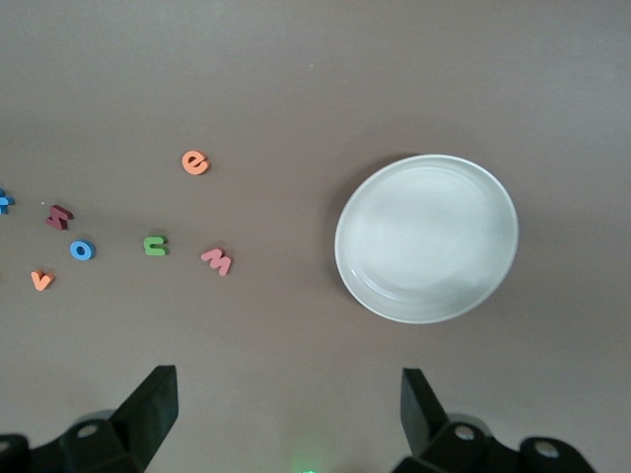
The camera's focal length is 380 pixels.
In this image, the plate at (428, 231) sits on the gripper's right.
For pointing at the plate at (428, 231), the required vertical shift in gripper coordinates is up.
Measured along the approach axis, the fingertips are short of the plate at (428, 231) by 10.9 inches.
